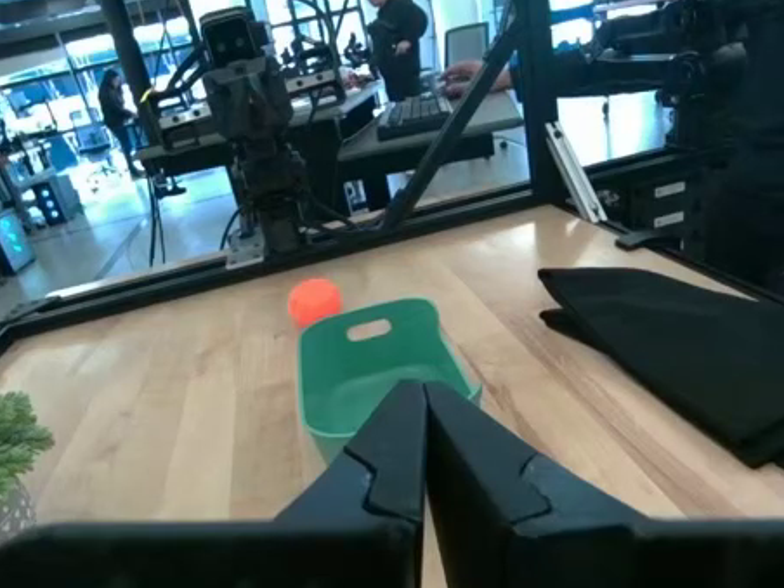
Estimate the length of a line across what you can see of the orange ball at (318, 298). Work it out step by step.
Physical span: about 5.1 cm
Edges: (289, 311), (338, 290)
Apparent span = sqrt((338 - 289)^2 + (311 - 290)^2) = 53 px
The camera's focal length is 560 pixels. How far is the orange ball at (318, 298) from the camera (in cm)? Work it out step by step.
Depth = focal length * physical span / apparent span = 560 * 5.1 / 53 = 53.9 cm
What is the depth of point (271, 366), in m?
0.496
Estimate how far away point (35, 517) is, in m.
0.348
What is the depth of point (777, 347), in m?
0.342
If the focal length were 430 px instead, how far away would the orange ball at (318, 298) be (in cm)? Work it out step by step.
Depth = focal length * physical span / apparent span = 430 * 5.1 / 53 = 41.4 cm
